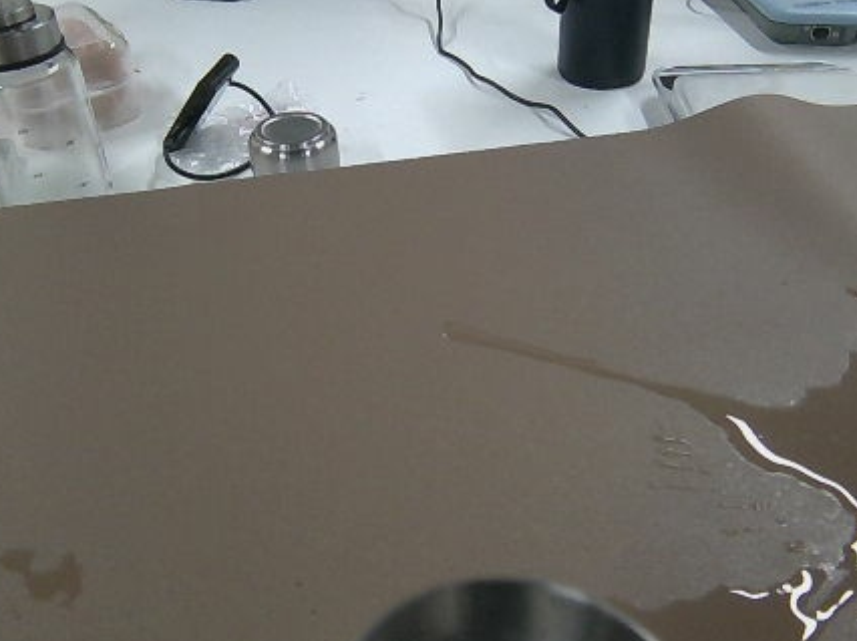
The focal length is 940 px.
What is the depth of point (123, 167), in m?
0.67
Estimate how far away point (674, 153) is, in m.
0.44
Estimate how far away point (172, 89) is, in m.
0.77
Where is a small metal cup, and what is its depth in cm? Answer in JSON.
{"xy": [292, 141], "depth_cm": 58.5}
